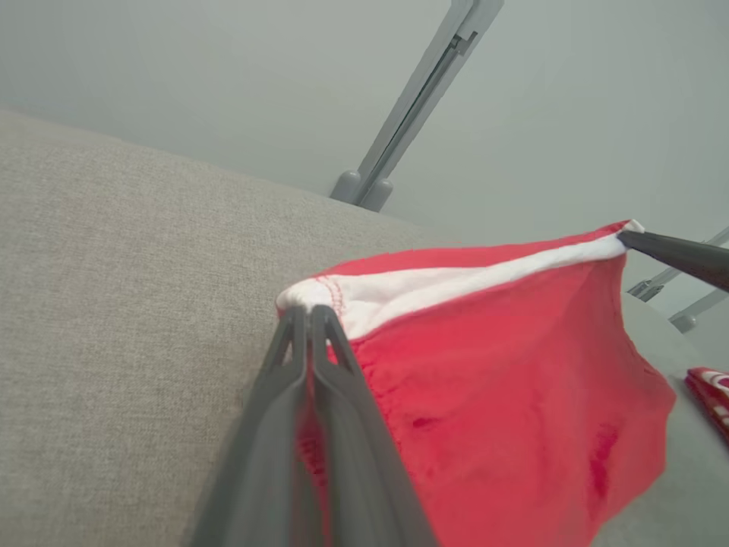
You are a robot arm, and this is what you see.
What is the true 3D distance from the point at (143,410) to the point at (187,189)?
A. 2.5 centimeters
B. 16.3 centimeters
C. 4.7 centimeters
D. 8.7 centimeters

B.

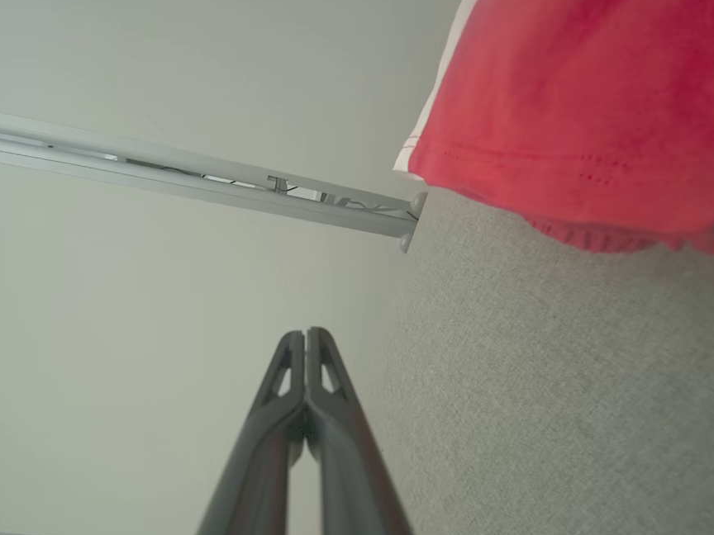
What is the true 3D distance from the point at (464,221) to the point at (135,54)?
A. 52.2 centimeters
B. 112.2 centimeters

A.

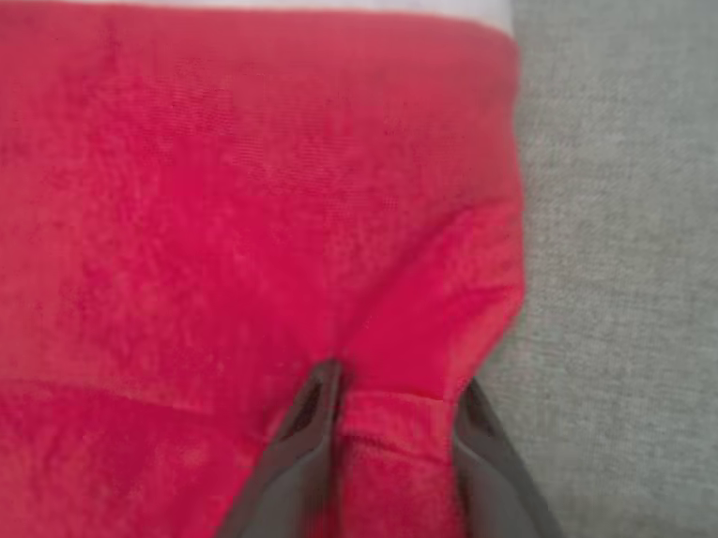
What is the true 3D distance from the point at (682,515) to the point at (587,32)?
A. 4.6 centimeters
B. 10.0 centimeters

B.

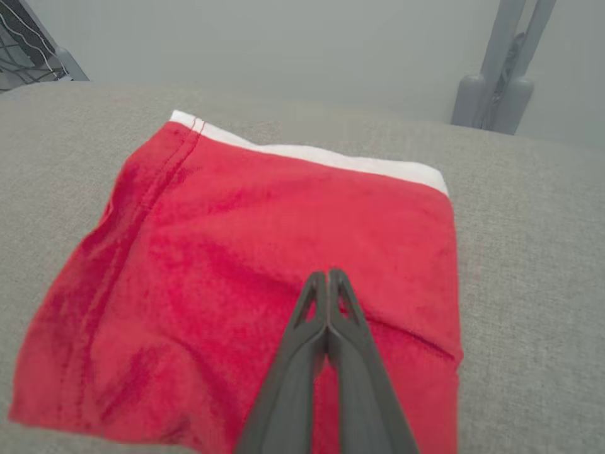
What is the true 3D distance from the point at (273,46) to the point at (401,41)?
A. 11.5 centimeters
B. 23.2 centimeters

B.

